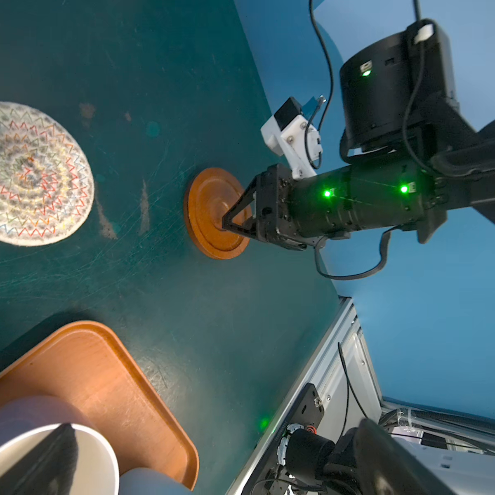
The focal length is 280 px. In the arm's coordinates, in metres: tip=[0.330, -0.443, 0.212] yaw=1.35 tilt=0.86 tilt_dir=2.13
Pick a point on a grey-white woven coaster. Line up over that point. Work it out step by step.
Grey-white woven coaster: pixel (16, 173)
Going straight down, the gripper lands at: (70, 353)
Error right in the picture ≈ -0.047 m
Error up in the picture ≈ 0.136 m
Picture right, in the arm's axes = (cos(yaw), sin(yaw)) = (cos(1.35), sin(1.35)) = (0.219, 0.976)
Picture up, in the arm's axes = (-sin(yaw), cos(yaw)) = (-0.976, 0.219)
Move = error right · picture right + error up · picture up = -0.047 · (0.219, 0.976) + 0.136 · (-0.976, 0.219) = (-0.143, -0.016) m
New position = tip + move = (0.330, -0.443) + (-0.143, -0.016) = (0.187, -0.459) m
Length of the move = √((-0.143)² + (-0.016)²) = 0.144 m
Already lined up (within 0.02 m)? 0.144 ≥ 0.02, so no
